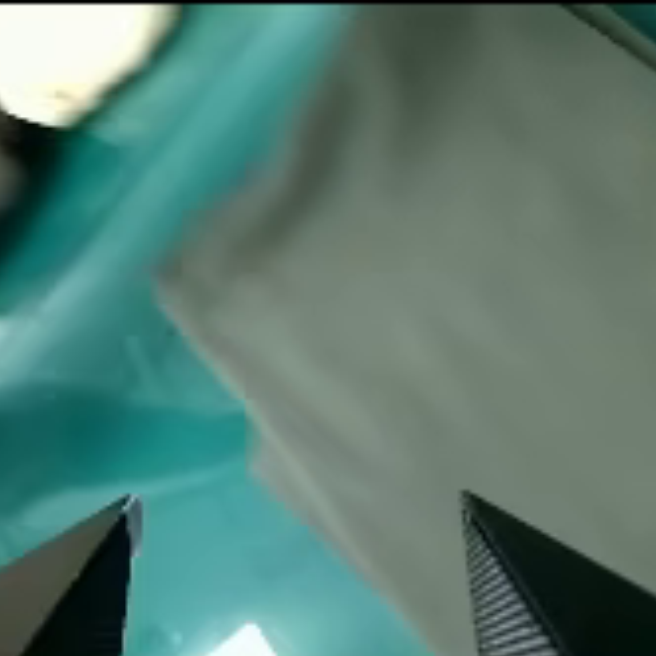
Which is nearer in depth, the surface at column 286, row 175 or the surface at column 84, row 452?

The surface at column 286, row 175, I think.

